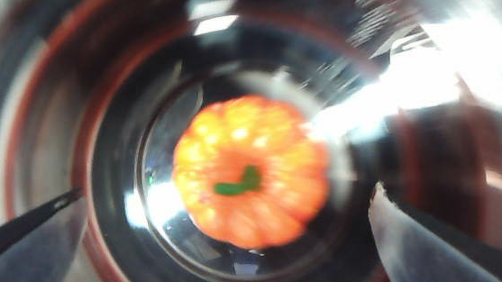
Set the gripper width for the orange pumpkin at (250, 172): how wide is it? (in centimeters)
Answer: 7.1 centimeters
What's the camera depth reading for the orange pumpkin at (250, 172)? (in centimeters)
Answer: 18.6 centimeters
